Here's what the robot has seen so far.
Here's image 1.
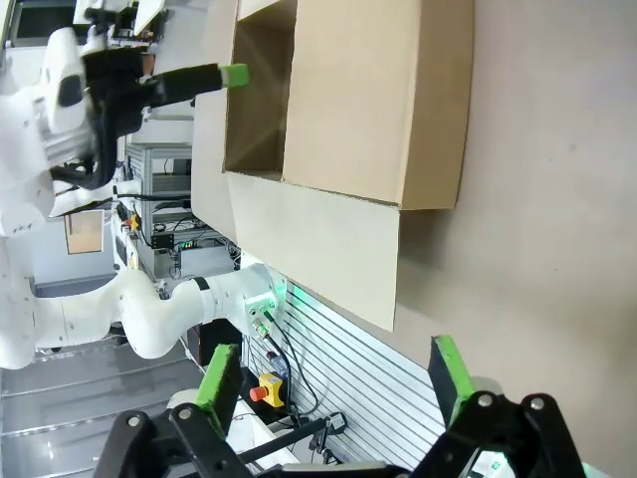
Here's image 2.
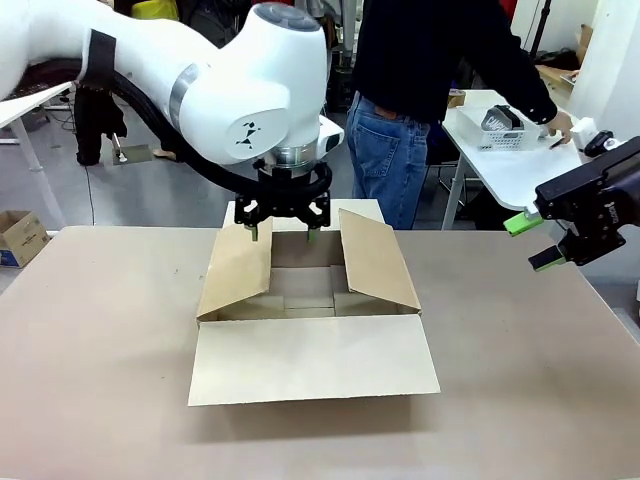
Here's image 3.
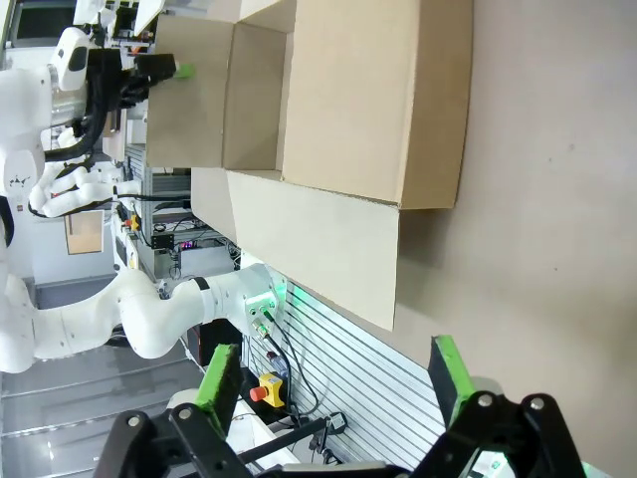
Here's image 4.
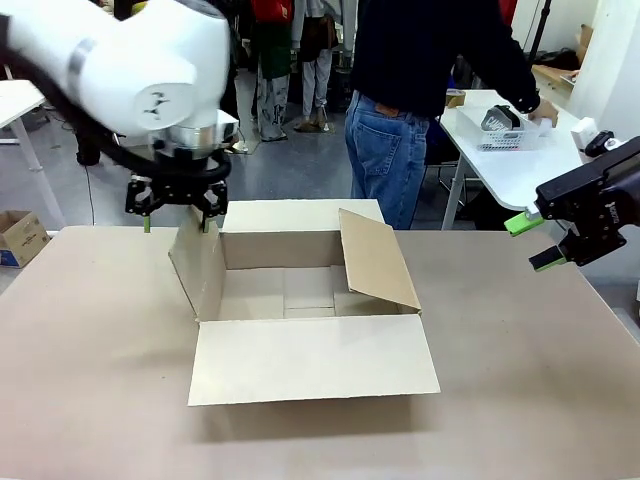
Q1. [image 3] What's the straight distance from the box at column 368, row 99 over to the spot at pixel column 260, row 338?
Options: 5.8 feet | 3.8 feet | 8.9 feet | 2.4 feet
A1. 2.4 feet

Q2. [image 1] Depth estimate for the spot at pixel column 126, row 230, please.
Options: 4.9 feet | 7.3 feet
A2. 7.3 feet

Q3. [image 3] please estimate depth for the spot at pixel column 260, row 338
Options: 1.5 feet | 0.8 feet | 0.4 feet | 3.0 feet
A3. 3.0 feet

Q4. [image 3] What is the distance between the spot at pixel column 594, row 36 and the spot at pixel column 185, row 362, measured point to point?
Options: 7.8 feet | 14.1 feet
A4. 14.1 feet

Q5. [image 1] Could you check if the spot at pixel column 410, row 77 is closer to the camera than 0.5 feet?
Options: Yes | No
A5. No

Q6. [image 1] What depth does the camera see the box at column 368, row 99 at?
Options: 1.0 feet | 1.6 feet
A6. 1.0 feet

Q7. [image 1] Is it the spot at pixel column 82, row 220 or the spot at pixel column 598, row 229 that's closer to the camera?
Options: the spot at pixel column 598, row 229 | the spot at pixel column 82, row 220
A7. the spot at pixel column 598, row 229

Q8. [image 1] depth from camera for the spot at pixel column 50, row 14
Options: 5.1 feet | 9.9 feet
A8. 9.9 feet

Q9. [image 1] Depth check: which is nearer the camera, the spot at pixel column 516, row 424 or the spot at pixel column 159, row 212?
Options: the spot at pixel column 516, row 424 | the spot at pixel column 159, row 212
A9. the spot at pixel column 516, row 424

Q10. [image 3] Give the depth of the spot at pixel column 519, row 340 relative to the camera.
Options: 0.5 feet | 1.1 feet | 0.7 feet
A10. 1.1 feet

